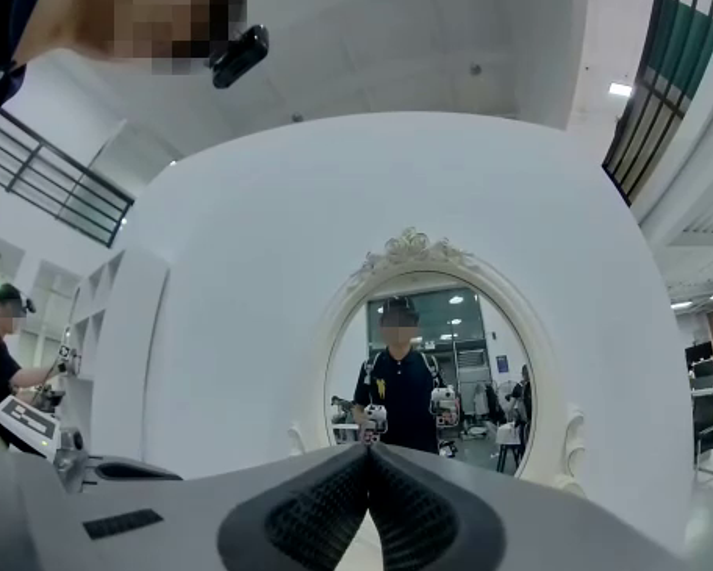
[INFO] nearer to lens (the point at (371, 125) / the point at (441, 288)): The point at (441, 288).
[INFO] the point at (179, 232) z-depth: 129 cm.
[INFO] front-most of the point at (321, 376), the point at (294, 251): The point at (321, 376).
[INFO] the point at (441, 351) camera distance: 51 cm.
[INFO] measured depth of the point at (327, 395): 53 cm.
